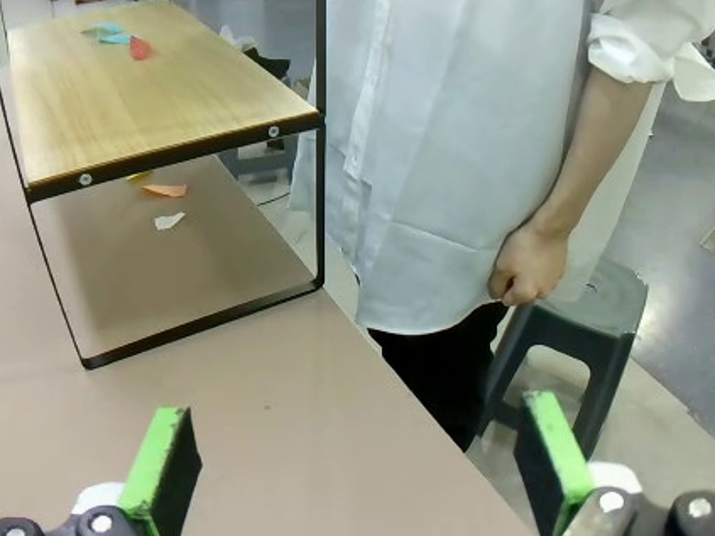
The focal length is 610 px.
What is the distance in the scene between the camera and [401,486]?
377mm

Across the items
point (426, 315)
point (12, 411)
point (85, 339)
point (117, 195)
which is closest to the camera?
point (12, 411)

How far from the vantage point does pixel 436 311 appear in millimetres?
710

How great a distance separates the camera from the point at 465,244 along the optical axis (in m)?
0.65

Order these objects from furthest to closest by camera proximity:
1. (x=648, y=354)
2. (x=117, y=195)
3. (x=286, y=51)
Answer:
(x=286, y=51) → (x=648, y=354) → (x=117, y=195)

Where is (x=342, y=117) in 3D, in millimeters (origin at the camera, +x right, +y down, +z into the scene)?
(-17, -178, 708)

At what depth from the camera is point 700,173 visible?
2.59 meters

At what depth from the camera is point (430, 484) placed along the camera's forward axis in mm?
378

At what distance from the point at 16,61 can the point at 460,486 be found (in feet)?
1.81

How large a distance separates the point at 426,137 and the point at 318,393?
297mm

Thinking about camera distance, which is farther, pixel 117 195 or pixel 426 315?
pixel 426 315

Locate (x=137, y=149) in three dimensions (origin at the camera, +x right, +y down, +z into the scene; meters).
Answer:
(-0.143, -0.076, 0.373)

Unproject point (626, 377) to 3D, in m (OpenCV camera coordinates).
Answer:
(0.759, 0.314, 1.592)

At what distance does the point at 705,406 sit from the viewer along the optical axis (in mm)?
1493

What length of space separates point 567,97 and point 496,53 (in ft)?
0.28

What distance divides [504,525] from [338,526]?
0.10m

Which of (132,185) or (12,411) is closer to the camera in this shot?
(12,411)

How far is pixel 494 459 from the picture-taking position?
4.299ft

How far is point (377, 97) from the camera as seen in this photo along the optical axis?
2.075 ft

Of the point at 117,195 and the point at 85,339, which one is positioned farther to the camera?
the point at 117,195

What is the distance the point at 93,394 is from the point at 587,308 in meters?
1.06

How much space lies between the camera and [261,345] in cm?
46.9

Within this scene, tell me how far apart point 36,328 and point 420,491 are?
33.4cm
